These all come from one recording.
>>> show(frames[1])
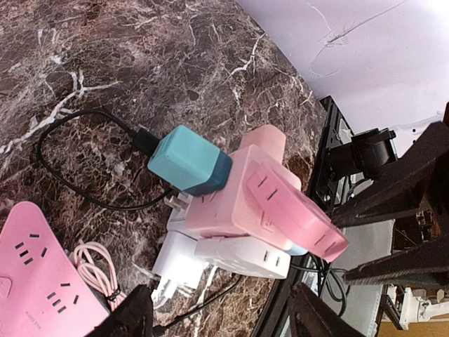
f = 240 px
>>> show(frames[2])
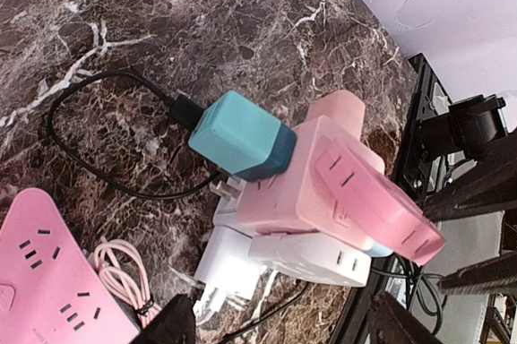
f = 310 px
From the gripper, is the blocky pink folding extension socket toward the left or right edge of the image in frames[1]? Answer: left
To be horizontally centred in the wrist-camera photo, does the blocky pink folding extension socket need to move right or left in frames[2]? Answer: right
